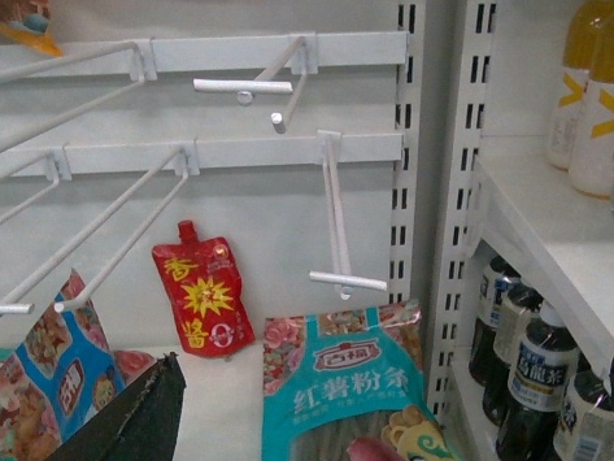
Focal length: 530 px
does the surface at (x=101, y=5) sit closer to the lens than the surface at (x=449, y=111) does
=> Yes.
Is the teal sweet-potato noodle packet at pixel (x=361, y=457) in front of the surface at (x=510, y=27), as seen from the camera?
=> Yes.
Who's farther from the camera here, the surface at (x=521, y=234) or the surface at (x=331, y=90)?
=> The surface at (x=331, y=90).
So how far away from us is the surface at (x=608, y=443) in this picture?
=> About 39.4 centimetres.
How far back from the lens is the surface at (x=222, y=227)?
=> About 61.1 centimetres.
